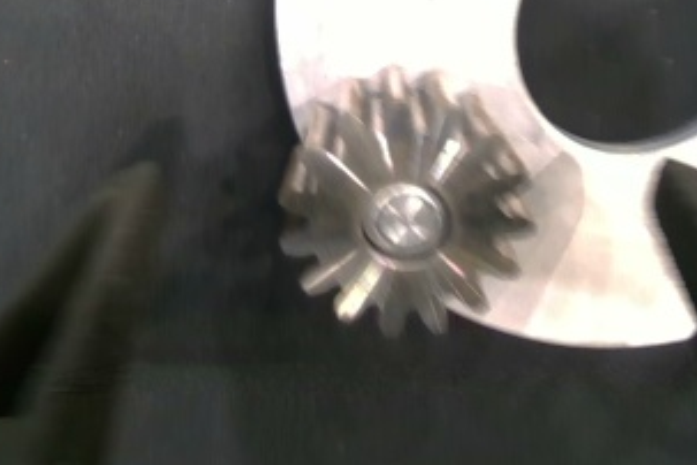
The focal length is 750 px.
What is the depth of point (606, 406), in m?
0.17
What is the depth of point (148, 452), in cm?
18.3
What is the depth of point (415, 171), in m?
0.11
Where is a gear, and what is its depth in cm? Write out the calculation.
Location: (408, 178)
Edges: (291, 166), (510, 236)
Span in pixels = √((510 − 291)² + (236 − 166)²) = 230 px
True span ≈ 3.5 cm
Depth = focal length × true span ÷ span in pixels = 750 × 3.5 ÷ 230 = 11.4 cm
